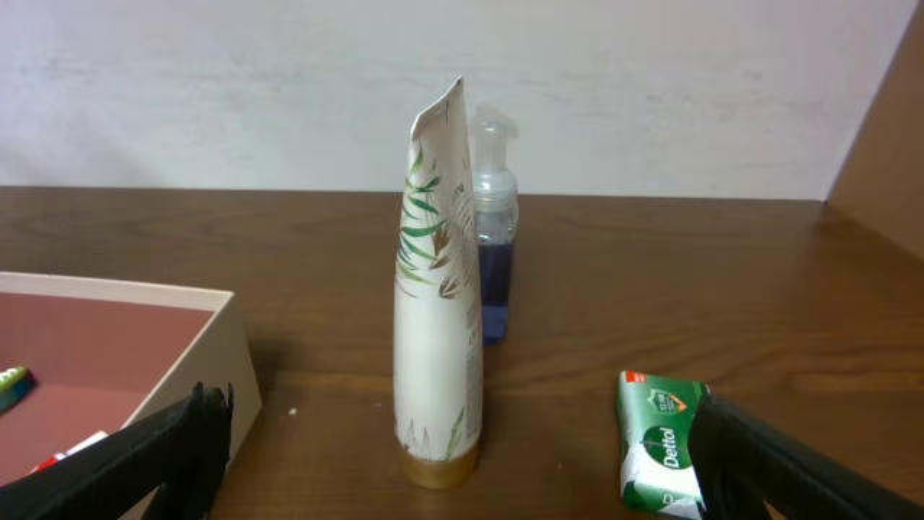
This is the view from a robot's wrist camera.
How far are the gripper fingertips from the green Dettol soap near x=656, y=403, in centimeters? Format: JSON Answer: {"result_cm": 23.4}
